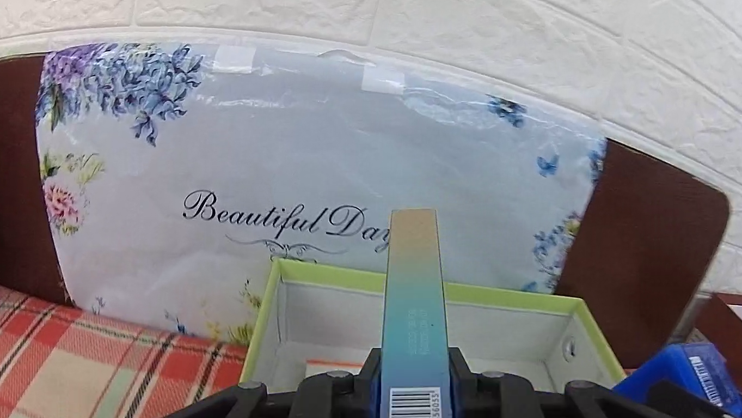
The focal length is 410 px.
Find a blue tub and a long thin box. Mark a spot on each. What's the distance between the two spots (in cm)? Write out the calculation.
Blue tub: at (688, 374), depth ≈ 15.8 cm
Long thin box: at (414, 303), depth ≈ 13.8 cm
Gap across the image ≈ 13.8 cm
Depth gap = 15.8 − 13.8 = 2.0 cm
Straight-line distance = √(gap across the image² + depth gap²) = √(13.8² + 2.0²) = 13.9 cm
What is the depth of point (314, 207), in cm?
29.6
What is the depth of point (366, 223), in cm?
30.8
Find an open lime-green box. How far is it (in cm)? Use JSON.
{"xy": [586, 320], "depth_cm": 34.7}
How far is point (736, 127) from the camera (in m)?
0.327
